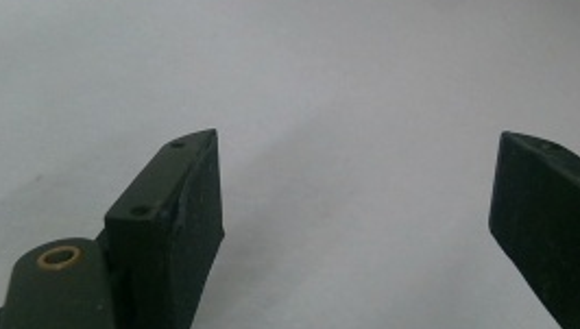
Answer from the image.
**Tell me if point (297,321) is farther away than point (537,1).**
no

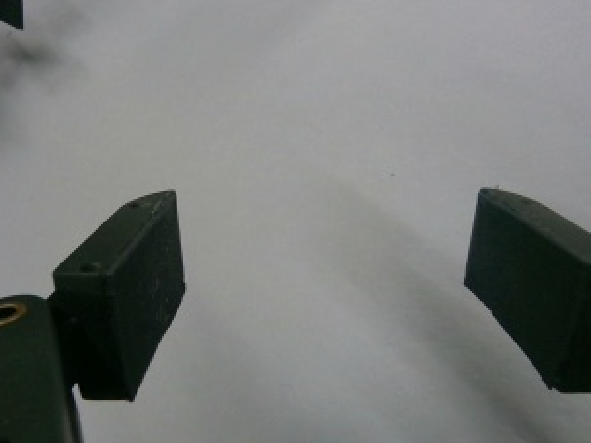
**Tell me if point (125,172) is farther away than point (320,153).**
yes

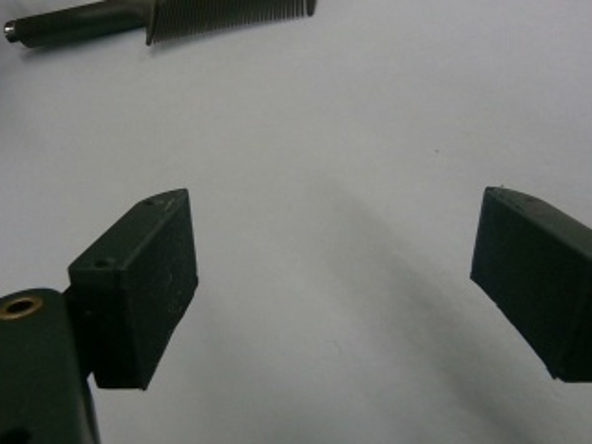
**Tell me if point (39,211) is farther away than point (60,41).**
no

